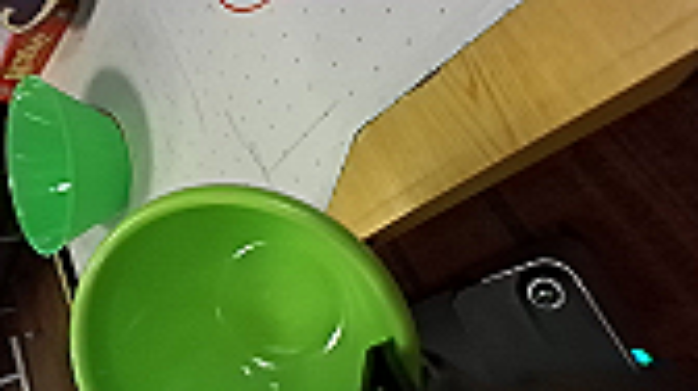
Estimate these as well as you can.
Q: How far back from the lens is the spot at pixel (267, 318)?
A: 15.5 cm.
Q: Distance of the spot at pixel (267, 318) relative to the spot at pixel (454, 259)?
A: 94.9 cm.
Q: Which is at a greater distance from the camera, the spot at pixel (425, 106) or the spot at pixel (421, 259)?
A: The spot at pixel (421, 259).
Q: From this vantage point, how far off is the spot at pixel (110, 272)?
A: 13.0 cm.
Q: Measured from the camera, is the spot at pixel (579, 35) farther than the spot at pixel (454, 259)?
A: No.
